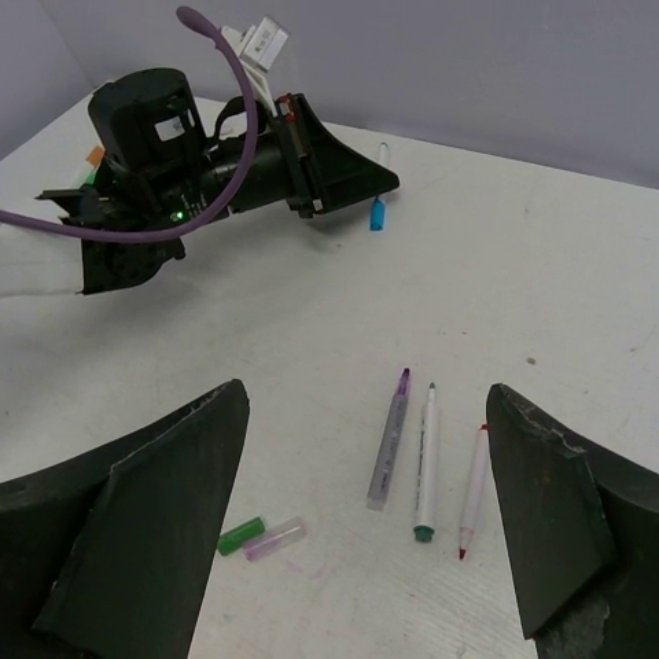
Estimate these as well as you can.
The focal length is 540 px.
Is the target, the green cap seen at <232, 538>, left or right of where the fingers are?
left

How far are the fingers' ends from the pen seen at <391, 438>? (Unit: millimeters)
224

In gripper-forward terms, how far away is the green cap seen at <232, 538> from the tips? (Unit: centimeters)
3.4

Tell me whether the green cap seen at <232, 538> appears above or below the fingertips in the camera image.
below

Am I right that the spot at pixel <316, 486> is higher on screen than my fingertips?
no

